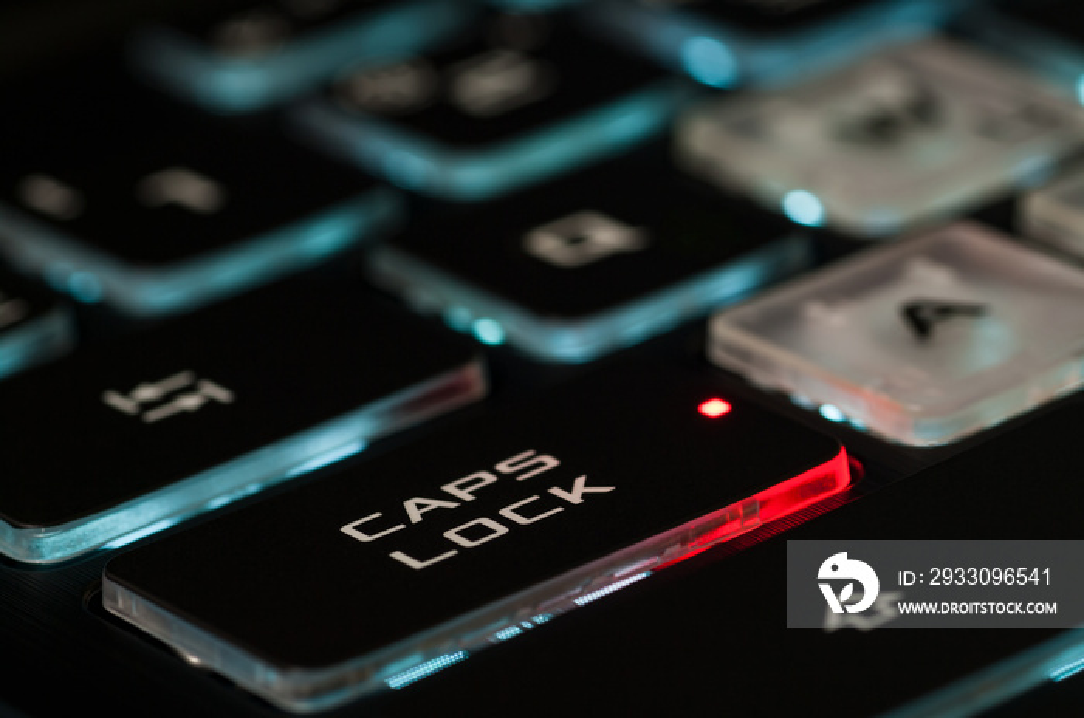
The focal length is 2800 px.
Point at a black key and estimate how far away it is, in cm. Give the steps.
Pixel: (469, 533)
Edge pixels: (116, 613), (829, 440)
Span in the image = √((829 - 116)² + (613 - 440)²) = 734 px
Actual span ≈ 2.8 cm
Distance from the camera = focal length · actual span / span in the image = 2800 · 2.8 / 734 = 10.7 cm
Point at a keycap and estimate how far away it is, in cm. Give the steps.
Pixel: (590, 260)
Edge pixels: (373, 279), (807, 239)
Span in the image = √((807 - 373)² + (279 - 239)²) = 436 px
Actual span ≈ 2.0 cm
Distance from the camera = focal length · actual span / span in the image = 2800 · 2.0 / 436 = 12.8 cm
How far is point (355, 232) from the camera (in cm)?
13.7
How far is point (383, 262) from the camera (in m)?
0.130
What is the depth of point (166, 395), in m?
0.118
